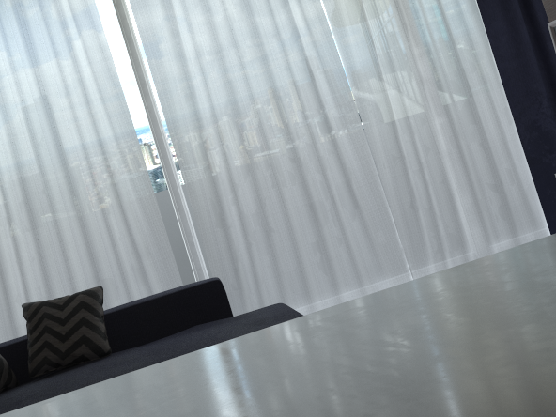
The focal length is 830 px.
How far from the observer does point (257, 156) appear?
488cm

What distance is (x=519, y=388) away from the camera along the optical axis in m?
0.35

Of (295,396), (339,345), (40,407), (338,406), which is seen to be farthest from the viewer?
(40,407)

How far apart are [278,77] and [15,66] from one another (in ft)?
5.09

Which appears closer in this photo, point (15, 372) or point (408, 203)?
point (15, 372)

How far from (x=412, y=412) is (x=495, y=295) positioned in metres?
0.20

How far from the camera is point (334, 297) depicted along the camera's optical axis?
4893mm

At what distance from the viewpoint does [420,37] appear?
5.03m

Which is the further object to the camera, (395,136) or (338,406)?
(395,136)

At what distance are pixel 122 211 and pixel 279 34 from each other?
1395mm

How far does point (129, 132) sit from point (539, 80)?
8.14 feet

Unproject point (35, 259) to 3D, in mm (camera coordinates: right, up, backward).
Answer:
(-1392, -295, -4716)

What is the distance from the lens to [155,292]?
188 inches

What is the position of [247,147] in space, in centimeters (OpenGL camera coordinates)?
(-18, 35, -481)

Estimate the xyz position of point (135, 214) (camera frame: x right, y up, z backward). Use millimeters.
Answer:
(-831, -36, -4824)

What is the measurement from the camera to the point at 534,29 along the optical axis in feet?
16.9

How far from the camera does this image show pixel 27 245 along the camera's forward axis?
4.74 meters

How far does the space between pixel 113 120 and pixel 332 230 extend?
1442mm

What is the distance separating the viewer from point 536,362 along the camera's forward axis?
1.25 feet

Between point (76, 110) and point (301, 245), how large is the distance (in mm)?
1530

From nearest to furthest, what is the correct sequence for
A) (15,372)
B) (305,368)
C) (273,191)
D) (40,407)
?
(305,368), (40,407), (15,372), (273,191)

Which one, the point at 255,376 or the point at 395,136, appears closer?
the point at 255,376

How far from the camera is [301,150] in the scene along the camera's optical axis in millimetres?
4916
